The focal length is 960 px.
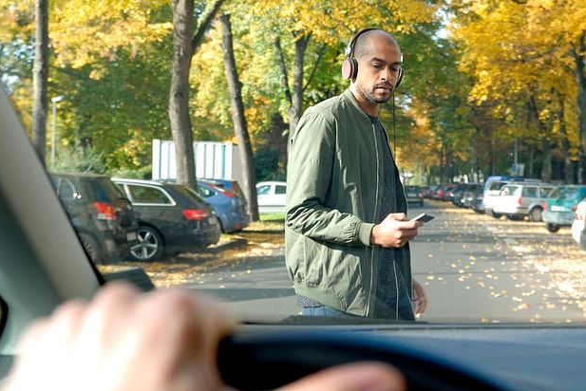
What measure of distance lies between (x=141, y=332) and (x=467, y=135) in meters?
50.6

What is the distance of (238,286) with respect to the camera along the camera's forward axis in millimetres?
13463

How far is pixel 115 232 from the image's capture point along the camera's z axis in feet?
14.0

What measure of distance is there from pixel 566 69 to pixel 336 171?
33.7 metres

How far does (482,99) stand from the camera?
3360 cm

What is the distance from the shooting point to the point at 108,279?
9.92 ft

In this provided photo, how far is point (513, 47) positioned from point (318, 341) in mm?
31996

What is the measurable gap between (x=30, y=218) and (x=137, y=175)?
38.9 m

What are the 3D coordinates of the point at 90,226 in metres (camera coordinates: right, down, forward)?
(-0.72, 0.11, 3.42)

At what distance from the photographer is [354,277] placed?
3.79 m

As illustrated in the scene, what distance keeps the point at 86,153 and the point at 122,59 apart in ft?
93.2

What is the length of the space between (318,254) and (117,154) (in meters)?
36.3

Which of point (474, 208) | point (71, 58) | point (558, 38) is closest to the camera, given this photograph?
point (71, 58)

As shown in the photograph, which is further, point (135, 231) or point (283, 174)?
point (283, 174)

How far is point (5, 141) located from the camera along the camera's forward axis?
2.41m

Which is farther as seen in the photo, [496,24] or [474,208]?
[474,208]

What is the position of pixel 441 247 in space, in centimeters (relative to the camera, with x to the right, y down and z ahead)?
(352, 123, 2279)

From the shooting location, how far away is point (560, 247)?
24547 millimetres

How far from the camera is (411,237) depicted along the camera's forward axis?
3.63 m

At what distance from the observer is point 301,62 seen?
30998 millimetres

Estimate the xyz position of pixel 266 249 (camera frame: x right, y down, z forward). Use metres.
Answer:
(-0.60, 1.22, 21.92)

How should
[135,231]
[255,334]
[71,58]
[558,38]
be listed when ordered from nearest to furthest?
[255,334]
[135,231]
[71,58]
[558,38]

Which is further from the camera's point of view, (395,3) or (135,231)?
(395,3)
